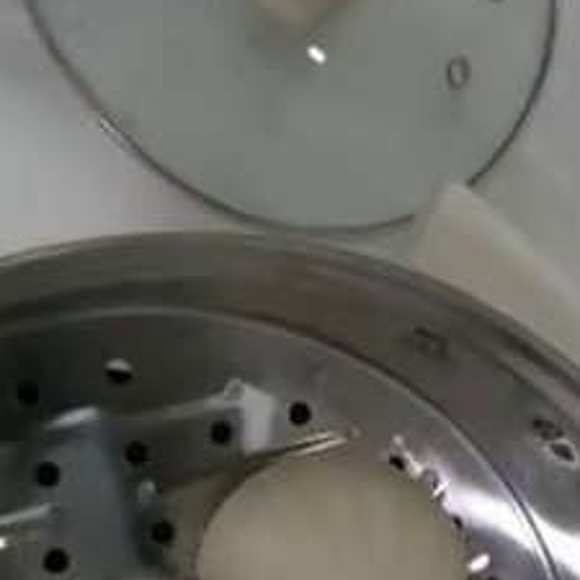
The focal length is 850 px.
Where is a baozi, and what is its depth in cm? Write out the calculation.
Pixel: (326, 576)
Endpoints: (197, 564), (467, 564)
Size in pixels = 467 - 197 = 270 px
Actual size ≈ 7.4 cm
Distance from the camera = focal length × actual size / size in pixels = 850 × 7.4 / 270 = 23.3 cm
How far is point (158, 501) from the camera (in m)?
0.234
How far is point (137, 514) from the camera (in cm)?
23.2
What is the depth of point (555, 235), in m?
0.453
